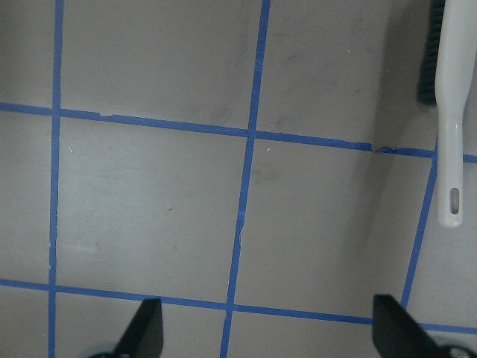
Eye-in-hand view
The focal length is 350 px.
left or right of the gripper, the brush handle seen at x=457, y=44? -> right
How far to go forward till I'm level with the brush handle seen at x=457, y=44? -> 8.7 inches
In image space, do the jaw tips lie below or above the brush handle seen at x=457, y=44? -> below
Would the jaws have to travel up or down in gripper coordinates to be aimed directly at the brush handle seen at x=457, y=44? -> up
